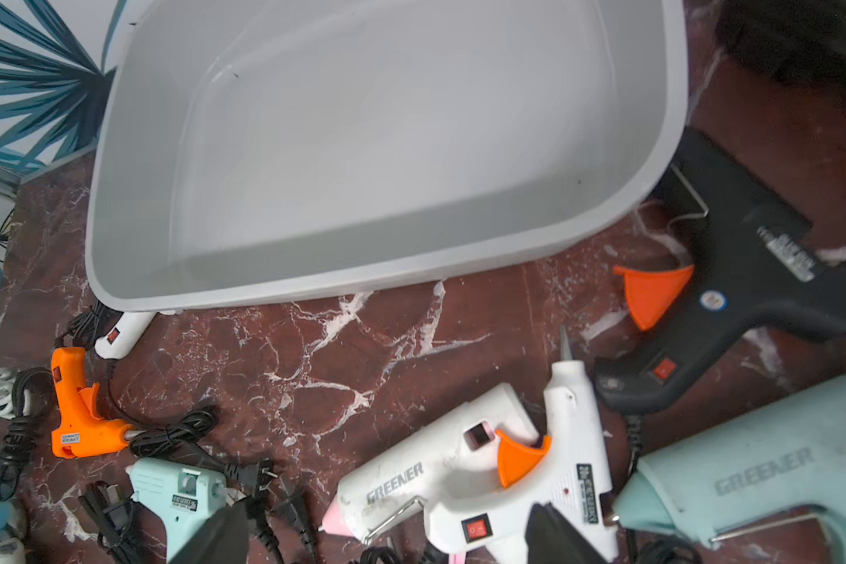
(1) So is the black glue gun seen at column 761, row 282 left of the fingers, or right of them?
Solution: right
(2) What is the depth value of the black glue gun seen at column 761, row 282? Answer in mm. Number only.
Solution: 214
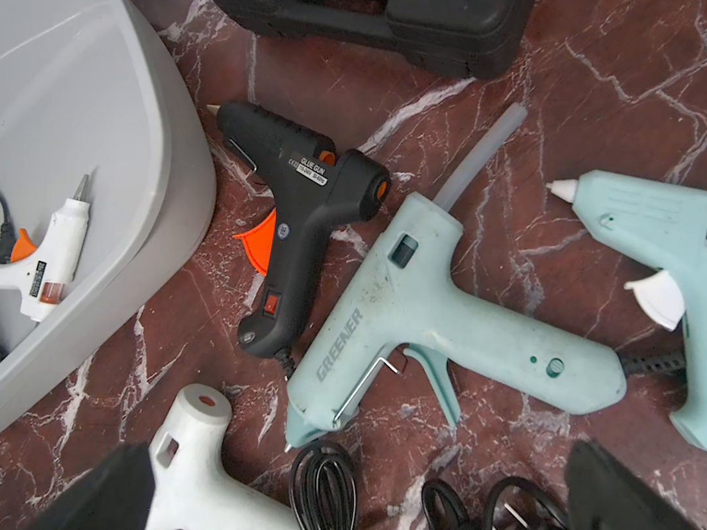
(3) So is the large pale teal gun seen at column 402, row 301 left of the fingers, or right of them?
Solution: right
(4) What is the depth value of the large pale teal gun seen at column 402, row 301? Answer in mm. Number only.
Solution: 249
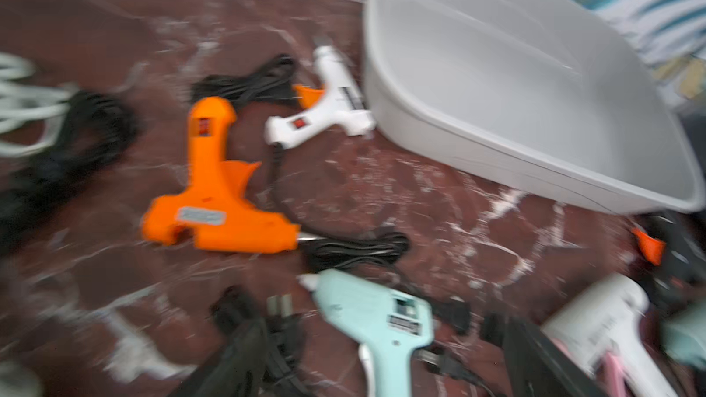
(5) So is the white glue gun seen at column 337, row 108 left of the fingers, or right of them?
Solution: left
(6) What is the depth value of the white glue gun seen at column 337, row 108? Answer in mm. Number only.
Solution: 300
